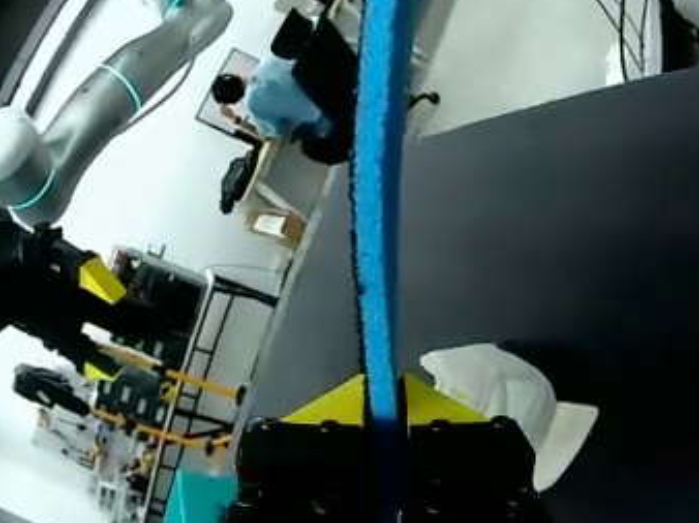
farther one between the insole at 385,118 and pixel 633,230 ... pixel 633,230
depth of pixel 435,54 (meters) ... 2.72
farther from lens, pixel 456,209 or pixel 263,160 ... pixel 263,160
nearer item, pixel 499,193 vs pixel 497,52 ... pixel 499,193
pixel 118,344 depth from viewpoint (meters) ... 2.55
